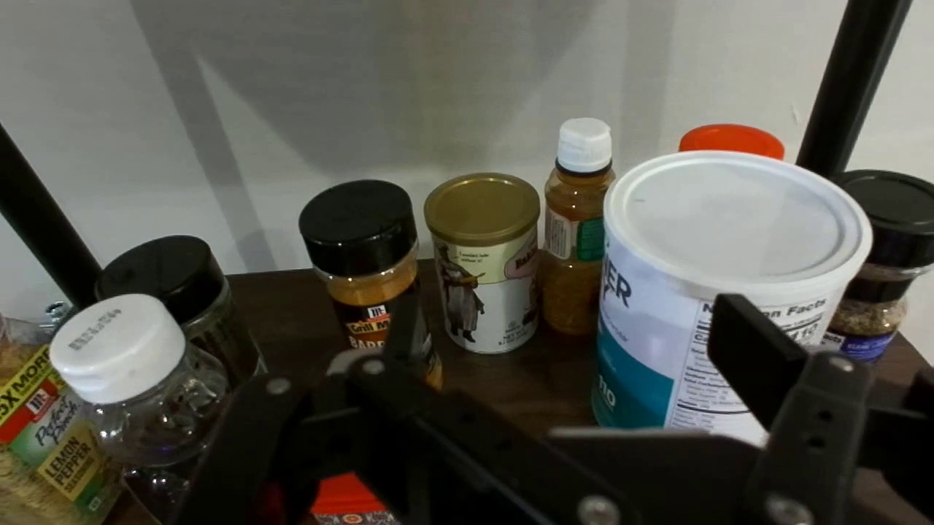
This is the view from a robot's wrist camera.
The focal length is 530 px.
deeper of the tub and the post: The post
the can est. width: 63 mm
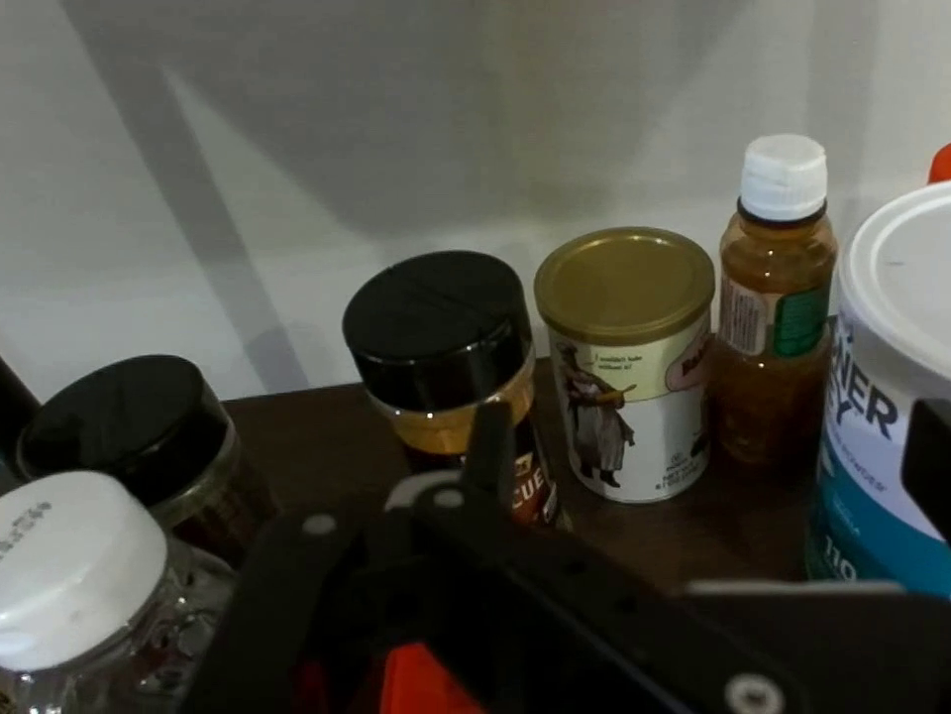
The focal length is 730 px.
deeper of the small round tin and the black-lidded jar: The small round tin
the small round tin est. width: 62 mm
